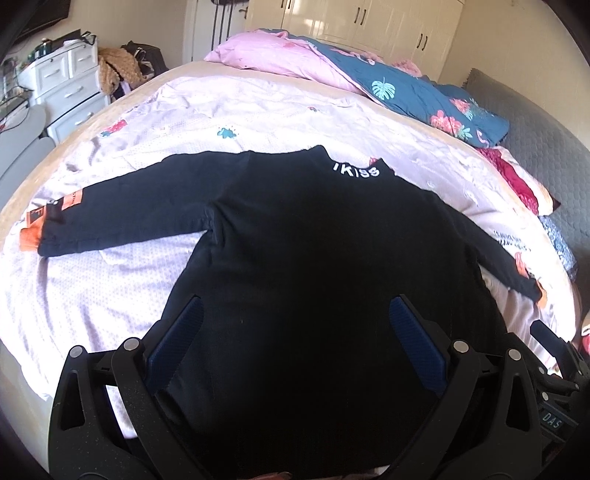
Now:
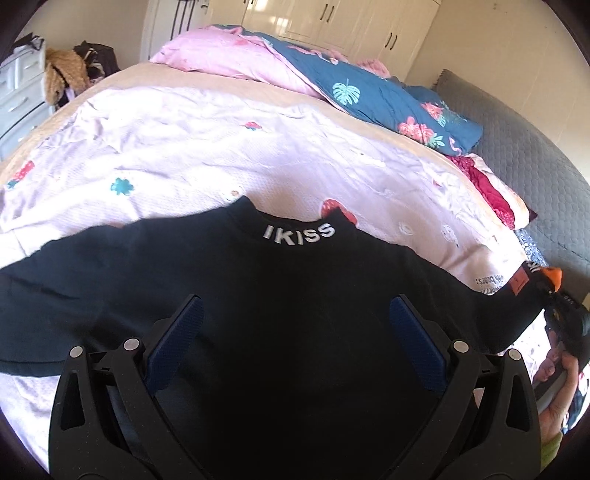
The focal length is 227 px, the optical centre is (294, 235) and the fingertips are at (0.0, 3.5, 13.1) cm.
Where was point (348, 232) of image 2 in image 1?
[389, 175]
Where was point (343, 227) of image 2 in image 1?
[386, 171]
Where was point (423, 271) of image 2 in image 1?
[447, 210]
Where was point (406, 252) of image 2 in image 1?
[433, 195]
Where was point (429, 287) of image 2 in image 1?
[452, 221]
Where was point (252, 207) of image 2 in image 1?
[325, 151]
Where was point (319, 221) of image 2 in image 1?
[368, 167]
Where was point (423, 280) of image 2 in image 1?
[447, 216]
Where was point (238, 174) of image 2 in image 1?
[310, 136]
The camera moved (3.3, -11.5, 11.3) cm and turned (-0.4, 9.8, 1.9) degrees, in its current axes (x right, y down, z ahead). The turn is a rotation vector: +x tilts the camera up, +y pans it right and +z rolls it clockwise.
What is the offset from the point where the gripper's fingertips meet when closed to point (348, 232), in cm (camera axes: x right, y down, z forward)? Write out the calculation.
In image 1: (389, 175)
Lens distortion: too large to triangulate
Depth by eye ≈ 29.6 cm
Right of the camera = (x - centre x) · depth / focal length = (348 - 294) · 29.6 / 227 = 7.0 cm
Down from the camera = (y - centre y) · depth / focal length = (232 - 235) · 29.6 / 227 = -0.4 cm
Offset = (right, down, depth) - fingertips = (7.0, -0.4, 29.6) - (0.0, 3.5, 13.1) = (7.0, -3.9, 16.5) cm
Between the fingers? no
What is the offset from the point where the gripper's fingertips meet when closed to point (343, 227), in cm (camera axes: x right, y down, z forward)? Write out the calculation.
In image 1: (386, 171)
Lens distortion: too large to triangulate
Depth by eye ≈ 29.7 cm
Right of the camera = (x - centre x) · depth / focal length = (343 - 294) · 29.7 / 227 = 6.4 cm
Down from the camera = (y - centre y) · depth / focal length = (227 - 235) · 29.7 / 227 = -1.0 cm
Offset = (right, down, depth) - fingertips = (6.4, -1.0, 29.7) - (0.0, 3.5, 13.1) = (6.4, -4.5, 16.6) cm
Between the fingers? no
